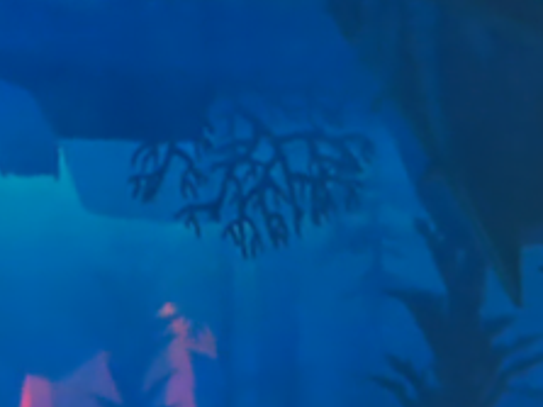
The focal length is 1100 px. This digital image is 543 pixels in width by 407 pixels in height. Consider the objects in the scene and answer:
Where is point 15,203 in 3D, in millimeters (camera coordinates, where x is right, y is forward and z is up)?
(-83, 350, 0)

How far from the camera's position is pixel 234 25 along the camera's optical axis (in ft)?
1.182

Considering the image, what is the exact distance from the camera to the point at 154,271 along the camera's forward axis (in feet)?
1.174

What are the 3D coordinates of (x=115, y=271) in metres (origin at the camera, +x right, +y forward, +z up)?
(-0.051, 0.356, -0.022)

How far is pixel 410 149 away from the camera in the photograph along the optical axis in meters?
0.371

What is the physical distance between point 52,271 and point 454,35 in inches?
6.04

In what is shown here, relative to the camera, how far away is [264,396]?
1.198 feet

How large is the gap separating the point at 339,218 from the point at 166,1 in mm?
91

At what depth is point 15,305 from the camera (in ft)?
1.151

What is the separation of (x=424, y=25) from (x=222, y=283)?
108 millimetres

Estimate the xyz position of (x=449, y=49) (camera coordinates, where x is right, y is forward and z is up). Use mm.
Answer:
(58, 372, 50)

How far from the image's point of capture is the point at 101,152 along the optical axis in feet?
1.161

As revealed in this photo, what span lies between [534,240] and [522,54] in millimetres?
62

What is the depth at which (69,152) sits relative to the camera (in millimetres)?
352

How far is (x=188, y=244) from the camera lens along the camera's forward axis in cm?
35.9

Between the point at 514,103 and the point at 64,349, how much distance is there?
170mm

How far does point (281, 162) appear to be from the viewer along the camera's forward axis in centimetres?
36.4
